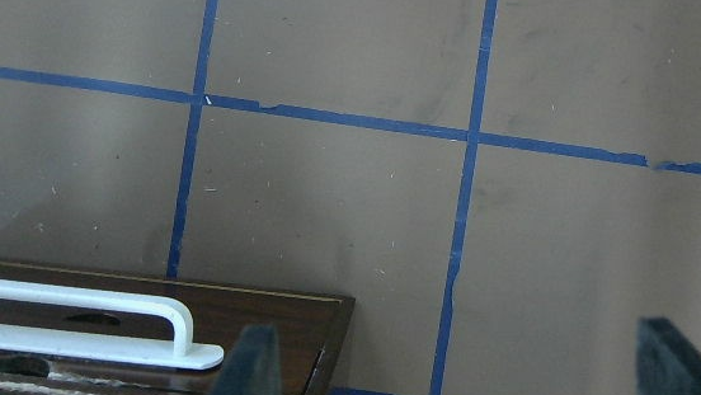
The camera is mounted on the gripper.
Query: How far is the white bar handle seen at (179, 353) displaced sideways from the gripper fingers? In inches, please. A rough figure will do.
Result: 6 inches left
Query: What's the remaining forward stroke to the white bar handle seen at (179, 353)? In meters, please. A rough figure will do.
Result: 0.18 meters
